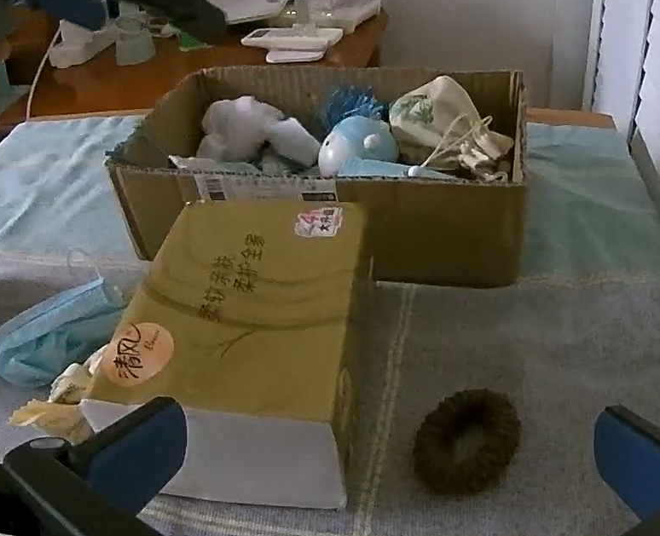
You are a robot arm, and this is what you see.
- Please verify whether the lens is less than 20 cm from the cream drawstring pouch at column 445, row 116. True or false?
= False
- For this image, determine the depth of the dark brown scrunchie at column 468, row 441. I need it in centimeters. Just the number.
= 24.8
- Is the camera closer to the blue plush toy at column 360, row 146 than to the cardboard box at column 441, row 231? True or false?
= False
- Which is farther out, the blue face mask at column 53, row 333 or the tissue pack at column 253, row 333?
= blue face mask
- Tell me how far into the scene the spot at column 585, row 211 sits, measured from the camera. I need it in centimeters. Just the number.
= 37.0
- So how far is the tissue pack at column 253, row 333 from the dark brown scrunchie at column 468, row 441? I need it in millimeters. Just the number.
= 97
